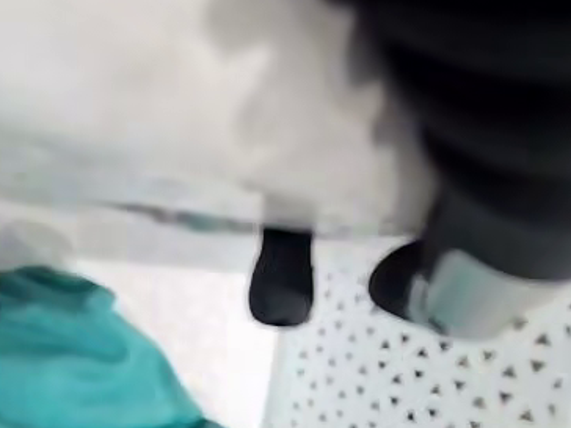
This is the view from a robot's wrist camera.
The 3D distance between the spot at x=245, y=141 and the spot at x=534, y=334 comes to 0.18 m.
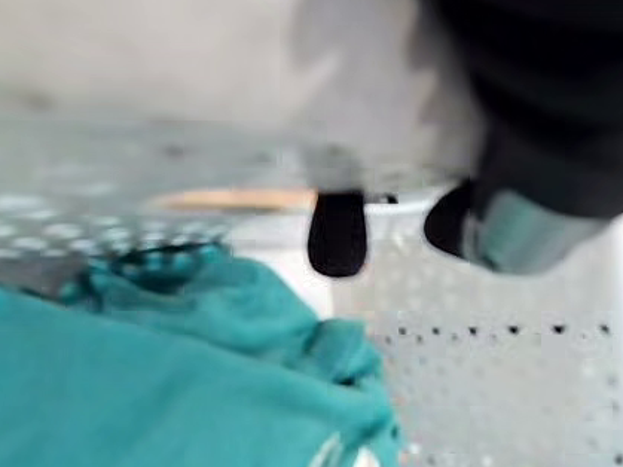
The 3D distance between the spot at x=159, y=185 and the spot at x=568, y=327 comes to 0.19 m.
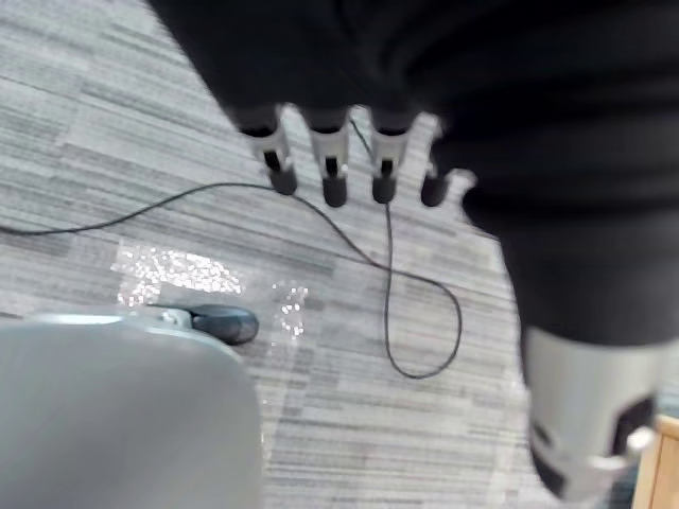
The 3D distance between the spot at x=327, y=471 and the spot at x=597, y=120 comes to 0.68 m.
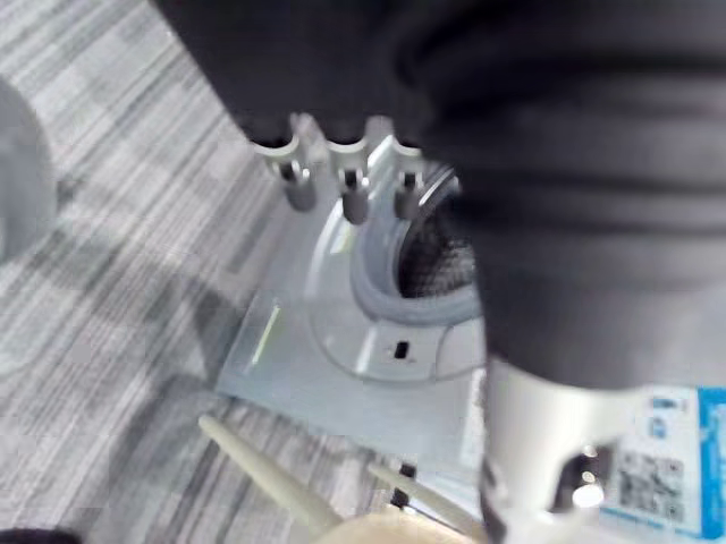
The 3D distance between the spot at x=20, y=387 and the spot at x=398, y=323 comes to 0.50 m.
